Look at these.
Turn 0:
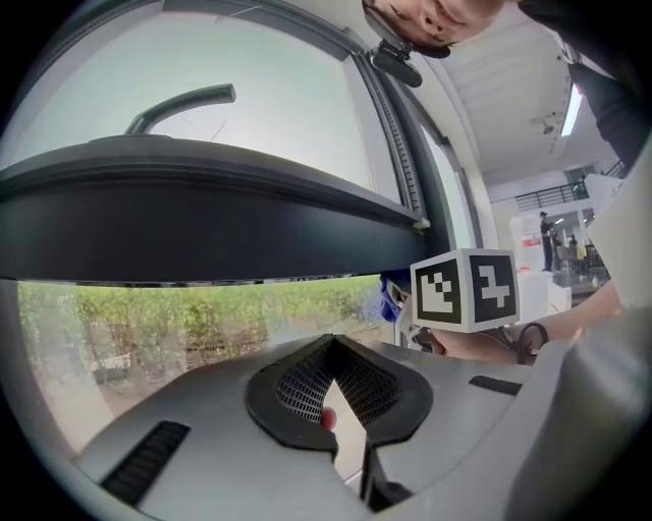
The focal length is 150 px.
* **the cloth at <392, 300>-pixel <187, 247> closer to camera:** Pixel <187, 247>
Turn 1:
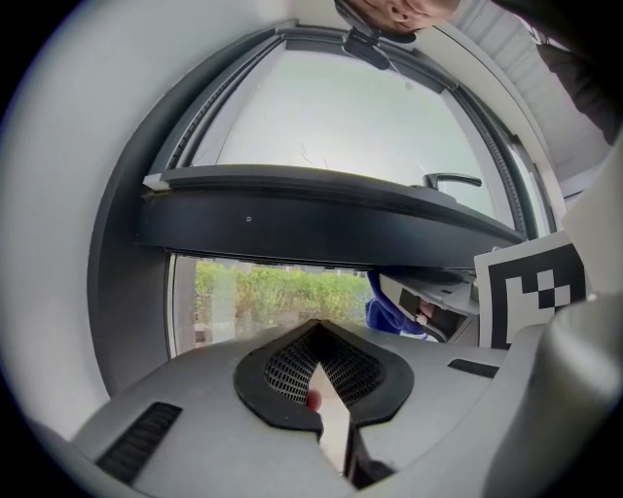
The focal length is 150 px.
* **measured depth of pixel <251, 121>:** 23.9 cm
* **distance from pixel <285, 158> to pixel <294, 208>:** 14.8 cm
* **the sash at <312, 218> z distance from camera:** 14.1 cm
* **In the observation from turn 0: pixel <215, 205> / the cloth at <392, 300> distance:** 25.7 cm
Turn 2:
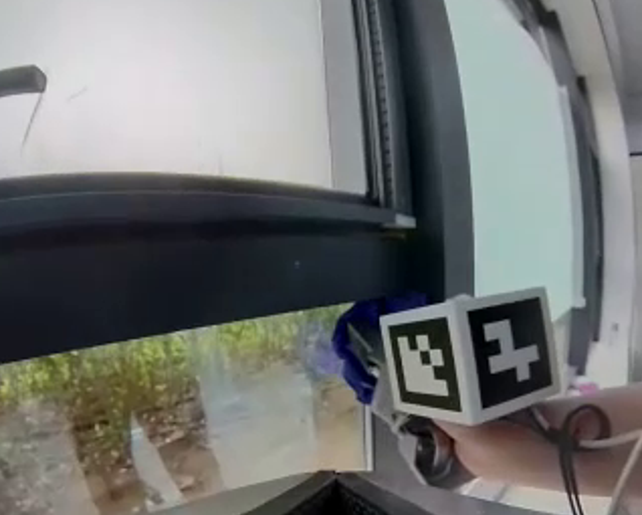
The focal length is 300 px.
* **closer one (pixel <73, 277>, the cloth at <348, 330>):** Pixel <73, 277>
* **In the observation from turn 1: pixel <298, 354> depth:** 7.6 cm
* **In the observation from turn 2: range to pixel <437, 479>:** 17.6 cm
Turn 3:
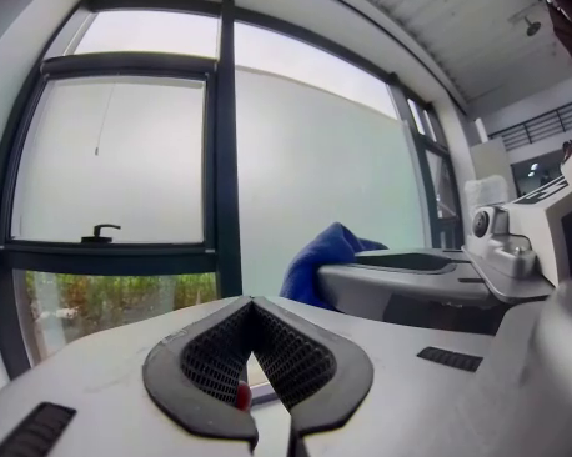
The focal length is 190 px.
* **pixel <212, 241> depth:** 61.8 cm
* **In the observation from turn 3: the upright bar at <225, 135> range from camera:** 61.6 cm
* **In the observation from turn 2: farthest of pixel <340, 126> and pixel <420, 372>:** Pixel <340, 126>
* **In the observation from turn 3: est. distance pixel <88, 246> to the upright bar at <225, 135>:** 63.9 cm
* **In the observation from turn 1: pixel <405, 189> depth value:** 14.2 cm
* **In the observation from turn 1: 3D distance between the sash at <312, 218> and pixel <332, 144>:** 19.1 cm
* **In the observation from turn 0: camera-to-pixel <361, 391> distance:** 7.3 cm
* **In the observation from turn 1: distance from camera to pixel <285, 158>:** 22.9 cm
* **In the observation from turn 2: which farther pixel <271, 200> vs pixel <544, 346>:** Pixel <271, 200>
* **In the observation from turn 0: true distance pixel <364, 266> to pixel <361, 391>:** 11.5 cm
